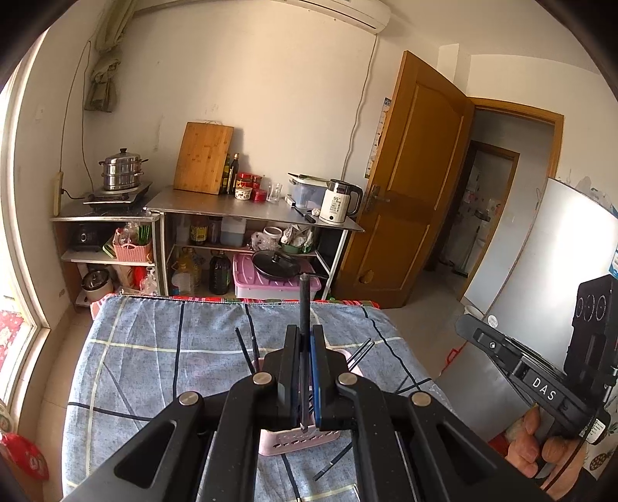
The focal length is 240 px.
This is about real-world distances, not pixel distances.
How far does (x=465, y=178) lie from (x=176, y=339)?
11.499 ft

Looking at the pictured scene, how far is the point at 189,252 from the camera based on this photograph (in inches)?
57.48

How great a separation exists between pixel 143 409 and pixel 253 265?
1.226 metres

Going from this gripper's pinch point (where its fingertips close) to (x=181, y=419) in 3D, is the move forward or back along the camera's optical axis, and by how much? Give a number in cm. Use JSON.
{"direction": "back", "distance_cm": 7.4}

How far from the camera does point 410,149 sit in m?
1.269

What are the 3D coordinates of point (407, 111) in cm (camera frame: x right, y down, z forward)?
(62.7, -98.1, 112.7)

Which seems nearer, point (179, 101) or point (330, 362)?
point (330, 362)

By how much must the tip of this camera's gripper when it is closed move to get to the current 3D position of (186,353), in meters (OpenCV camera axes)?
(-0.235, 0.128, 0.275)

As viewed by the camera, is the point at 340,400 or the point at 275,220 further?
the point at 275,220

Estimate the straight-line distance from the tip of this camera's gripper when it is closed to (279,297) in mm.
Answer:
1289

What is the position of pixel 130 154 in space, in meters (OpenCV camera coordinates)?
(-0.945, -0.623, 0.900)

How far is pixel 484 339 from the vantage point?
0.138 metres

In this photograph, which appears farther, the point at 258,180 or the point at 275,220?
the point at 258,180

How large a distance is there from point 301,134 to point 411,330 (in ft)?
5.735

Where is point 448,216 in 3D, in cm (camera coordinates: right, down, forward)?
(197.6, -75.3, 282.3)

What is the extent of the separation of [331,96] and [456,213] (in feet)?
8.413

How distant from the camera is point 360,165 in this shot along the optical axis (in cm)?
162.9

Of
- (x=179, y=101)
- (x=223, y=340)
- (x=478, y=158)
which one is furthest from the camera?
(x=478, y=158)

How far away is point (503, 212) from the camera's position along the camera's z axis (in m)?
1.977

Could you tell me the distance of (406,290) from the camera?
6.507 feet

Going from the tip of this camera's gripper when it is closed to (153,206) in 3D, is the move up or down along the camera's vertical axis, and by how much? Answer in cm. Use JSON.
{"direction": "up", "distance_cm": 34.8}

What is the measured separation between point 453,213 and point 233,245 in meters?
2.977

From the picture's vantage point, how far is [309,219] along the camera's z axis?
1272 mm

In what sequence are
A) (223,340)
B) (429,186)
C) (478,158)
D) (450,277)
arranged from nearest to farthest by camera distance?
(223,340), (429,186), (478,158), (450,277)

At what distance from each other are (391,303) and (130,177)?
7.072 ft

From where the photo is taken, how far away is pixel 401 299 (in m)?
2.018

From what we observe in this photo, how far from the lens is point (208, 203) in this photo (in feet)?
3.862
